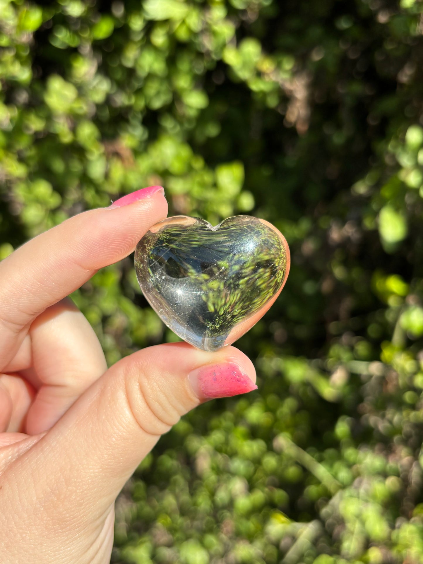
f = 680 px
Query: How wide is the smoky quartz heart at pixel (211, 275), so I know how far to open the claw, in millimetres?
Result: Close to 38 mm.
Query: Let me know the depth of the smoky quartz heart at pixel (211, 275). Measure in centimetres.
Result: Roughly 16.9 cm from the viewpoint.
